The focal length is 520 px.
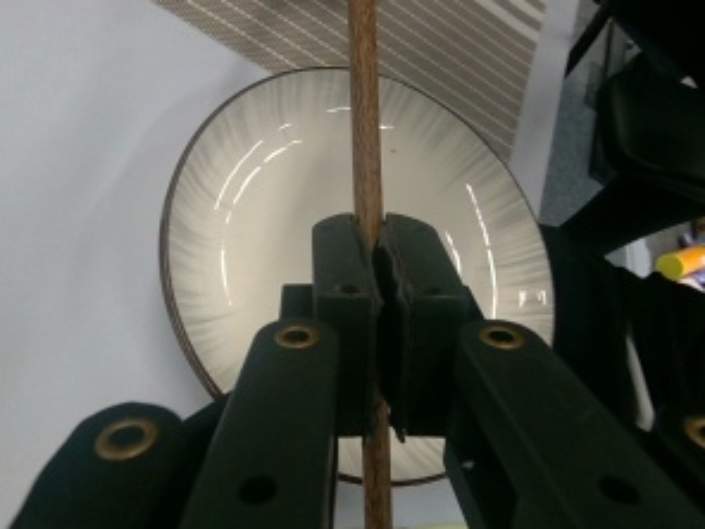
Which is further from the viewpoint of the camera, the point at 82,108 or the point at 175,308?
the point at 82,108

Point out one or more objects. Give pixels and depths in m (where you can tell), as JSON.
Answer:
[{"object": "white plate", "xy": [248, 246], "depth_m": 0.219}, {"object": "chopstick", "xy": [367, 125]}]

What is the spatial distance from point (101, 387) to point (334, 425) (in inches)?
6.45

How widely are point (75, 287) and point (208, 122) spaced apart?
0.273ft

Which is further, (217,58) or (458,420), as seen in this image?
(217,58)

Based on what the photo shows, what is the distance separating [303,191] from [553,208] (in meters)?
1.193

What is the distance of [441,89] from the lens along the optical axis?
1.047 ft

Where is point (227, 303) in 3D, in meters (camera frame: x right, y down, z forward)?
(-0.050, 0.016, 0.204)

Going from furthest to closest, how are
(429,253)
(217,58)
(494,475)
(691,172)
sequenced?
(691,172) → (217,58) → (429,253) → (494,475)

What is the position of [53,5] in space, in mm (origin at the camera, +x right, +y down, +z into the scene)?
(-137, -119, 230)

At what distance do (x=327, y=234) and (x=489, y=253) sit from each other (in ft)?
0.591

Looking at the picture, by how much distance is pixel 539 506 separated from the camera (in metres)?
0.053

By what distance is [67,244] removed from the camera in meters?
0.202

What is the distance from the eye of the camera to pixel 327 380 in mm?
66

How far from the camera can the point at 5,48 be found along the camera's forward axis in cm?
21.5

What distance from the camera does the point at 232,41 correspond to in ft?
0.870

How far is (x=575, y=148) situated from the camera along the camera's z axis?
4.636ft

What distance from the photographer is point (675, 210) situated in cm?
45.6
